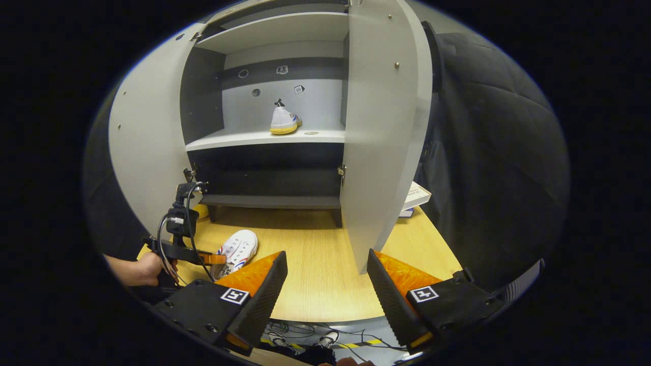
- What distance separates the point at [364, 175] from the camera, in inches?
= 9.4
- Which one is more in the foreground, the point at [202, 221] or the point at [361, 204]?
= point at [361, 204]
- I need the actual distance from the point at [251, 284] to the point at [383, 104], not the on-screen one. I need it in inches.
= 8.7
- Does the point at [460, 171] or the point at [383, 104] sit farther from the camera?
= point at [460, 171]
- i need the depth for the point at [251, 284]
I need it in inches.
= 3.2
- How much distance separates the camera from the point at [375, 126], in inches?
= 7.2
- What distance separates the point at [375, 126] from the point at [460, 171], in inches?
= 32.4
